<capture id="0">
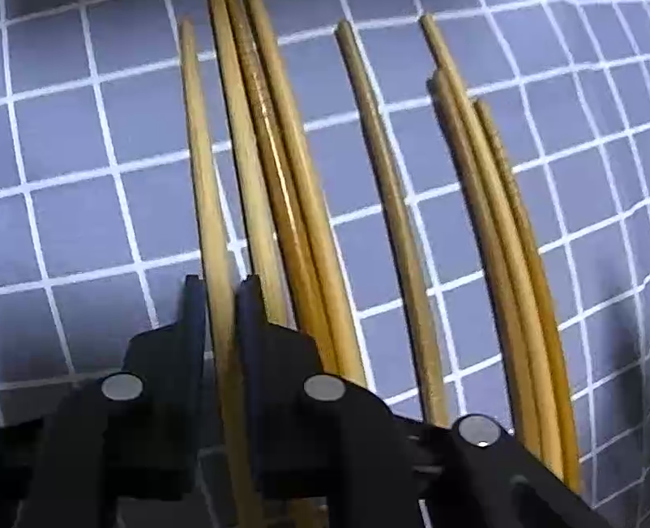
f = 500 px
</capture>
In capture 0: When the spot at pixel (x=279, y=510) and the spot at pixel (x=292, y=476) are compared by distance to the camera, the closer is the spot at pixel (x=292, y=476).
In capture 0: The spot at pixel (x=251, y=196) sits 132mm from the camera.
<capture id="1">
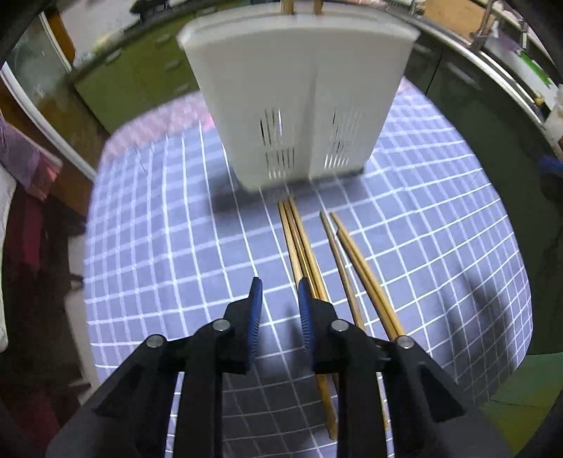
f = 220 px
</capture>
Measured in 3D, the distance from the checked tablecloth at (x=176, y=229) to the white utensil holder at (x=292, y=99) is 168mm.
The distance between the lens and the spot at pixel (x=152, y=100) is 1151mm.
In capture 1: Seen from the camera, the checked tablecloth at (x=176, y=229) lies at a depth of 209mm.
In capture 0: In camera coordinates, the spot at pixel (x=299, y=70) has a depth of 138mm.
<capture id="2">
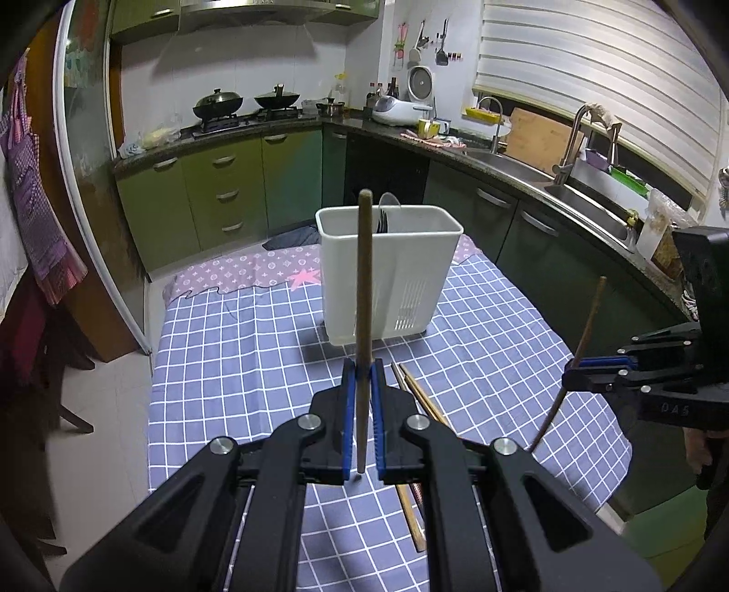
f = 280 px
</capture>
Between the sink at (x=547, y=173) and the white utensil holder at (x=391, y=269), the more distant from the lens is the sink.
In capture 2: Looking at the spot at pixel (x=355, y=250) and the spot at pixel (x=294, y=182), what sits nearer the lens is the spot at pixel (x=355, y=250).
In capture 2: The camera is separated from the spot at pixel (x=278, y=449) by 67mm.
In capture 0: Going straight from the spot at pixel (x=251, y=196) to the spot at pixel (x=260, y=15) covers 54mm.
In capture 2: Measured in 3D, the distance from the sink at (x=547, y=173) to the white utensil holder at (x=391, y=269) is 1220mm.
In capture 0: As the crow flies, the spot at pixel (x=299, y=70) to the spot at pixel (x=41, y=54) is 78mm.
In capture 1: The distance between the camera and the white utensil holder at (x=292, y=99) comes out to 120mm.
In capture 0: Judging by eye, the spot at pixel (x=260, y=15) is 133mm from the camera.
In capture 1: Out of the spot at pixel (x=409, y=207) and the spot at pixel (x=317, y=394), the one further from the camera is the spot at pixel (x=409, y=207).
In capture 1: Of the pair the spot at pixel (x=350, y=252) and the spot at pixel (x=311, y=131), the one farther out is the spot at pixel (x=350, y=252).
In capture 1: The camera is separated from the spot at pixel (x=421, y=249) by 184mm.
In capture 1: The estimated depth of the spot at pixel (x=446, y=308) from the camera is 161mm.
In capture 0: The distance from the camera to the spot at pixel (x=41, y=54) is 120mm.
